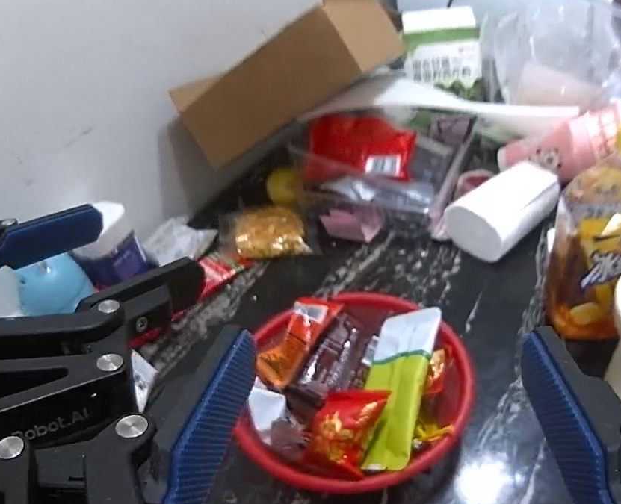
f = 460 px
**Of the surface at x=238, y=480 and the surface at x=480, y=2, which has the smaller depth?**
surface at x=238, y=480

**Of the surface at x=360, y=48 and the surface at x=430, y=315, which has the smaller depth?**
surface at x=430, y=315

**Of the surface at x=575, y=296 and the surface at x=175, y=284, which has the smaller depth?**
surface at x=175, y=284

**Give me the depth of the surface at x=344, y=93. Use centimeters. Leave out the unit.**
56

**How far apart, point to point, are the surface at x=480, y=2 and the surface at x=430, y=315, in centimeters? Leave out the unit.**
84

**Taking depth into account, what's the distance between the surface at x=175, y=284 and the surface at x=575, y=296, in centimeters? Leave out the unit.**
32

